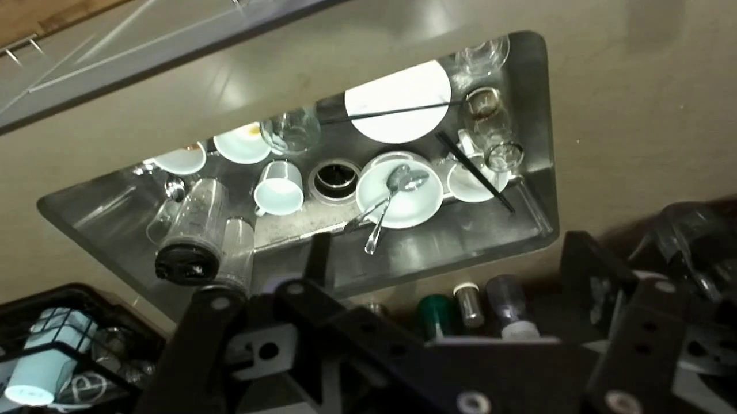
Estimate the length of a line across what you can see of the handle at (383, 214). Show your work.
Real size ≈ 13.2 cm
Edge pixels: (368, 253), (392, 193)
Size in the image = √((392 − 368)² + (253 − 193)²) = 65 px
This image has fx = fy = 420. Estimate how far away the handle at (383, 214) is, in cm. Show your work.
Distance = focal length × real size / size in the image = 420 × 13.2 / 65 = 85.3 cm
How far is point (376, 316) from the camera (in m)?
0.097
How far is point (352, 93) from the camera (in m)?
0.641
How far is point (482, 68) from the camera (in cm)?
65.3
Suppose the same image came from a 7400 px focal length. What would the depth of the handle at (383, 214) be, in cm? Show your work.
Distance = focal length × real size / size in the image = 7400 × 13.2 / 65 = 1502.8 cm
